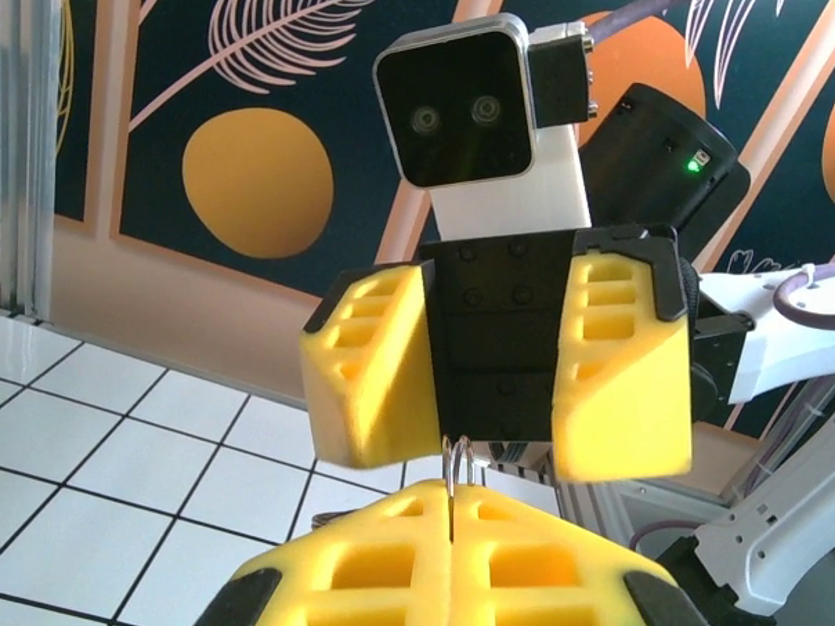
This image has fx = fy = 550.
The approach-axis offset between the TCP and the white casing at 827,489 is 22.4 centimeters.
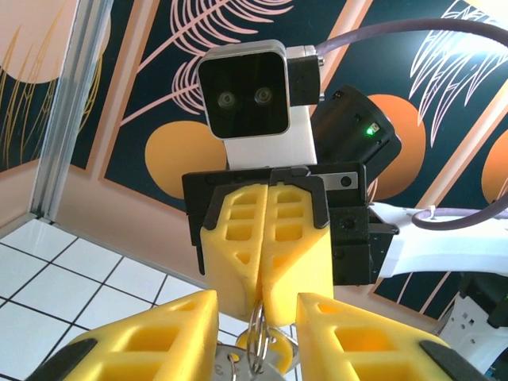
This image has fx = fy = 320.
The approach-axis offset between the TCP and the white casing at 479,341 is 19.4 centimeters.
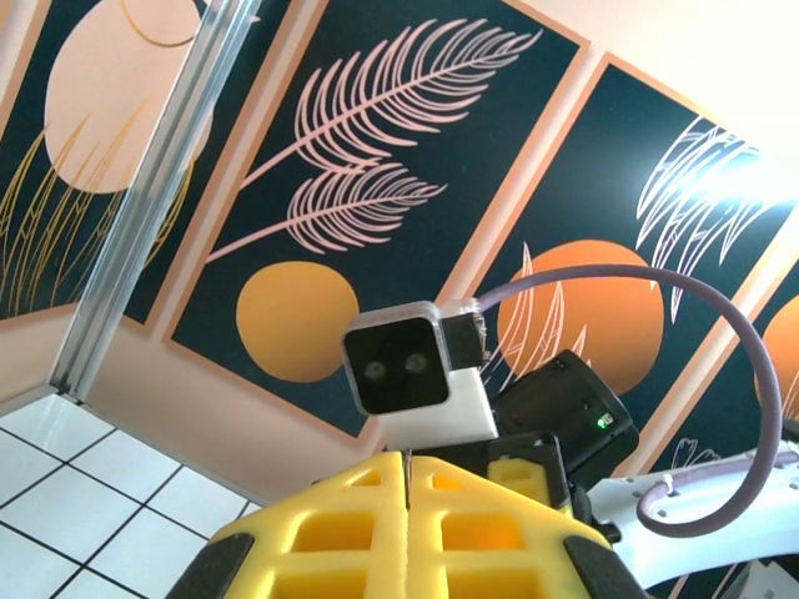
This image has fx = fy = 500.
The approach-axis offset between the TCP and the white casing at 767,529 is 14.7 centimeters.
